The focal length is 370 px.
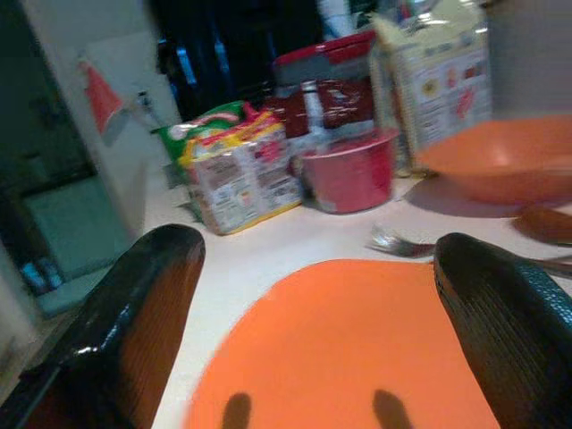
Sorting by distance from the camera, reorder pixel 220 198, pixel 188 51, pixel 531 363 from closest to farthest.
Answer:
pixel 531 363 < pixel 220 198 < pixel 188 51

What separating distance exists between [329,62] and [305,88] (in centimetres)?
9.2

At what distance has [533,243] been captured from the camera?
0.287 m

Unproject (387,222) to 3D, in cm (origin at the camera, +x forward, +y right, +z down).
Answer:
(39.8, 10.8, 1.1)

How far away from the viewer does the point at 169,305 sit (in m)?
0.077

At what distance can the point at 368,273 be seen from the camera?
28.5 centimetres

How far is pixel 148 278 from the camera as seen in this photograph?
0.228 feet

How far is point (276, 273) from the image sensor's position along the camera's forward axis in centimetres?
35.3

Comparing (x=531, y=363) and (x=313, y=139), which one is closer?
(x=531, y=363)

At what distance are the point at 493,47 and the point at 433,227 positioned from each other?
31.4 centimetres

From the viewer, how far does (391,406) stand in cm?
18.3

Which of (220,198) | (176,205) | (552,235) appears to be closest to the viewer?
(552,235)

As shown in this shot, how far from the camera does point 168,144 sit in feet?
1.762

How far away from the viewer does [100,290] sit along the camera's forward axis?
0.066 metres

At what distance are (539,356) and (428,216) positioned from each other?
13.48 inches

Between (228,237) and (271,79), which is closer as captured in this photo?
(228,237)

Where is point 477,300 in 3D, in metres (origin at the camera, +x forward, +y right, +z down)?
(0.078, 0.041, 0.019)

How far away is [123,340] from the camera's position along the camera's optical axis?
6.0 centimetres

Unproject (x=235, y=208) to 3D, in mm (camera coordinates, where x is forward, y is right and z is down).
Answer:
(485, -71, -6)

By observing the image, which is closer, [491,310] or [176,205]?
[491,310]

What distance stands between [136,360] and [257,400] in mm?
163

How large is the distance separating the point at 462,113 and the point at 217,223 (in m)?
0.357

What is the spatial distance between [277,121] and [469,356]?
0.452m
